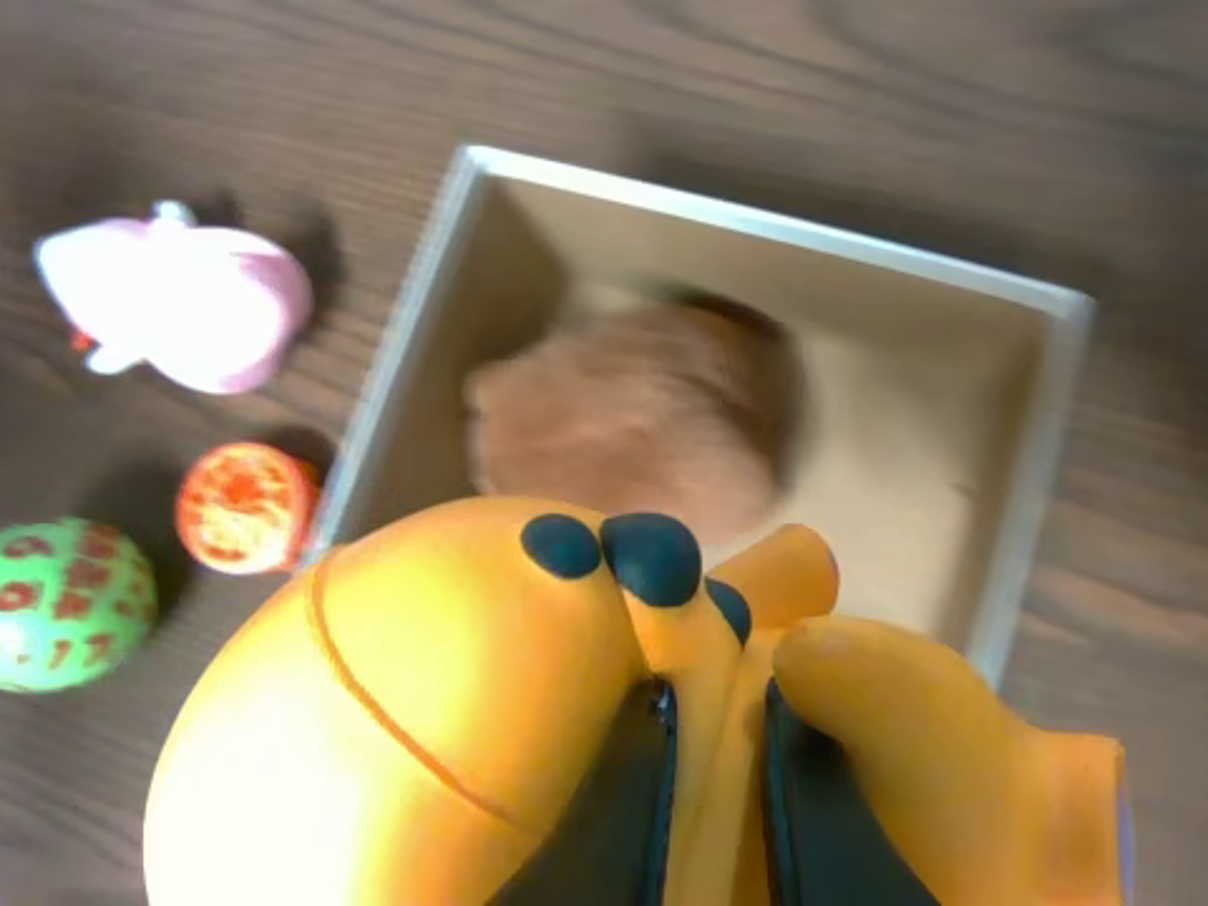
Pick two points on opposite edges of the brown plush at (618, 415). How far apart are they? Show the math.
Real size ≈ 10.4 cm
Edges: (470, 402), (781, 431)
Apparent size = √((781 - 470)² + (431 - 402)²) = 312 px
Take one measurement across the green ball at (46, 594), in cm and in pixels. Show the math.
Real size ≈ 6.1 cm
Edges: (46, 524), (46, 690)
Apparent size = 690 - 524 = 166 px
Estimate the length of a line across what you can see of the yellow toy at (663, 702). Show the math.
Real size ≈ 9.2 cm
Edges: (187, 702), (997, 702)
Apparent size = 997 - 187 = 810 px
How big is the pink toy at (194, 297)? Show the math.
Real size ≈ 10.8 cm
Edges: (41, 270), (306, 317)
Apparent size = √((306 - 41)² + (317 - 270)²) = 269 px
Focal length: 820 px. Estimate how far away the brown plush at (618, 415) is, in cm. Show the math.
Depth = focal length × real size / apparent size = 820 × 10.4 / 312 = 27.3 cm
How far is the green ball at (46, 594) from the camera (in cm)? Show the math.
Depth = focal length × real size / apparent size = 820 × 6.1 / 166 = 30.1 cm
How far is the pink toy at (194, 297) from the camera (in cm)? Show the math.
Depth = focal length × real size / apparent size = 820 × 10.8 / 269 = 32.9 cm
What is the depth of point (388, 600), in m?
0.089
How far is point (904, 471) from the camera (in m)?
0.313
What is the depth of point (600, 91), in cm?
36.4
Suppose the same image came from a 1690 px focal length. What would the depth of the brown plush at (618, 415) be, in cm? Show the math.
Depth = focal length × real size / apparent size = 1690 × 10.4 / 312 = 56.3 cm
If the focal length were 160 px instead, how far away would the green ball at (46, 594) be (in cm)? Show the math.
Depth = focal length × real size / apparent size = 160 × 6.1 / 166 = 5.9 cm
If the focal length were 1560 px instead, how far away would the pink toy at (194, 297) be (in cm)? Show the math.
Depth = focal length × real size / apparent size = 1560 × 10.8 / 269 = 62.6 cm
